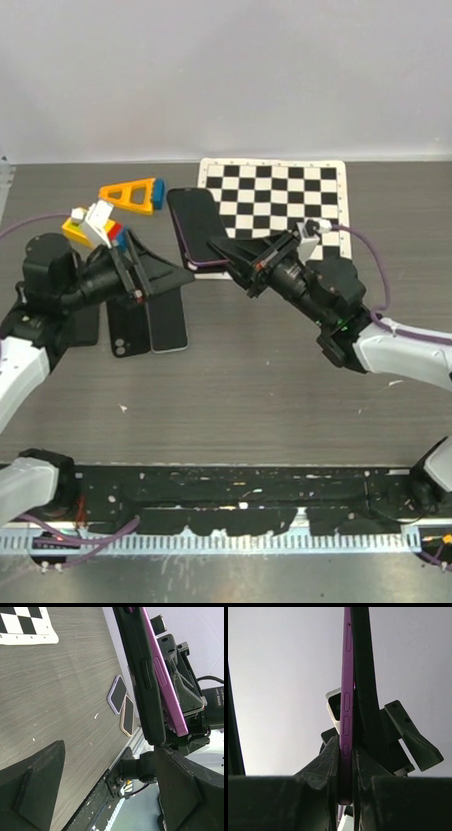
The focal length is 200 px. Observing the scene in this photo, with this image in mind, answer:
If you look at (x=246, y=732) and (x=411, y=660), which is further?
(x=246, y=732)

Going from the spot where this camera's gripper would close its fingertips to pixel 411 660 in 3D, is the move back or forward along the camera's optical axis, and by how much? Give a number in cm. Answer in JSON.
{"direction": "forward", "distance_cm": 49.1}

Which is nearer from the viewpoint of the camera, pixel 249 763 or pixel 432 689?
pixel 432 689

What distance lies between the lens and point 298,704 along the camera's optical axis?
2.554ft

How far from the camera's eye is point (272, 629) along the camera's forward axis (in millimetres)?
753

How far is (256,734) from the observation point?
0.86 meters

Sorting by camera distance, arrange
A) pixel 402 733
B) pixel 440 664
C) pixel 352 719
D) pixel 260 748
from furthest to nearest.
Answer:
pixel 260 748, pixel 440 664, pixel 402 733, pixel 352 719

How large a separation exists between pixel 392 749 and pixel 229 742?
2.31 metres

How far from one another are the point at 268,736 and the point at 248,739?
9.6 centimetres

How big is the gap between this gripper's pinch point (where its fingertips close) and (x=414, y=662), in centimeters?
57.9

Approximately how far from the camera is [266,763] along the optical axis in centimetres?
86.9

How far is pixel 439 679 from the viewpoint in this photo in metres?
0.63

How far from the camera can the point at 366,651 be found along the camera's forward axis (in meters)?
0.12

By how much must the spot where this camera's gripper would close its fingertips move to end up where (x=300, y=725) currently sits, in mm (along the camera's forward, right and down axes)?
(643, -157, 9)

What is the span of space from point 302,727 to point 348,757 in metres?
0.70

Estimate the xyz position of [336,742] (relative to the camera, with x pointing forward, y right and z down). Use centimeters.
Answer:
(12.6, -0.2, 1.5)

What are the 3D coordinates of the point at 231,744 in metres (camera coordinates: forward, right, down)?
(2.226, -1.169, 0.280)

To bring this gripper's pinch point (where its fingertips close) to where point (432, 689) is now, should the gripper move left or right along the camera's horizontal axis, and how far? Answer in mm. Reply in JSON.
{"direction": "right", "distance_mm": 296}

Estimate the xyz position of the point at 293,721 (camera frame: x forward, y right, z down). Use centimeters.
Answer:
(79.7, -18.2, 0.8)

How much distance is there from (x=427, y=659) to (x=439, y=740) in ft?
0.89

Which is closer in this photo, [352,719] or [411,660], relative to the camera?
[352,719]

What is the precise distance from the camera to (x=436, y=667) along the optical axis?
2.047 feet

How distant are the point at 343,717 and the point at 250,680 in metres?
0.80

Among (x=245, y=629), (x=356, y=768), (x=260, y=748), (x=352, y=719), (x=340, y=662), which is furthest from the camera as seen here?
(x=260, y=748)

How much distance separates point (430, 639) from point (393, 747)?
0.49m

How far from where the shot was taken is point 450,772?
2.193 feet

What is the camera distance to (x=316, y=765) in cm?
9.3
